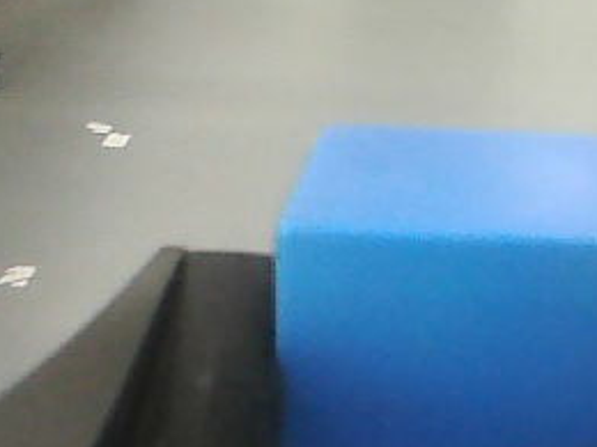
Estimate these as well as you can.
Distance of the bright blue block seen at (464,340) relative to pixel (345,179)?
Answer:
I get 0.018 metres.
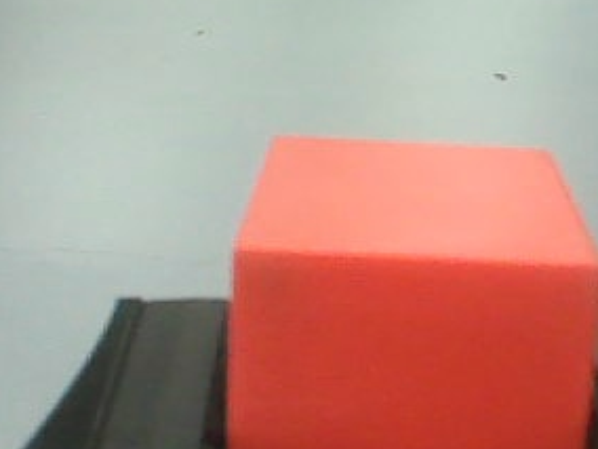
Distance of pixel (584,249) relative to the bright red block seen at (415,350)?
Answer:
I get 0.020 metres.
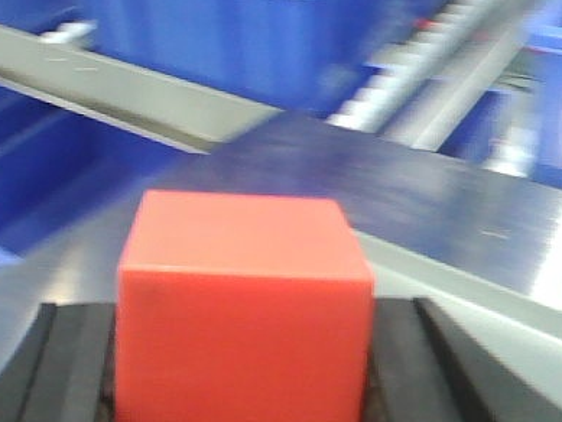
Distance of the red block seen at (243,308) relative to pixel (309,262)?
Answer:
I get 0.011 metres.
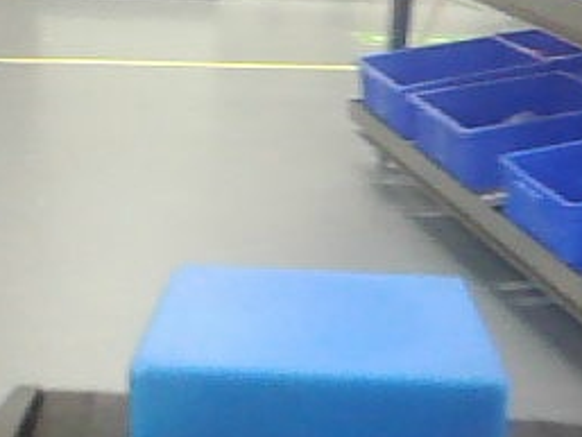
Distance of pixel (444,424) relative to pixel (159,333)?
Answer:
I get 0.027 metres.
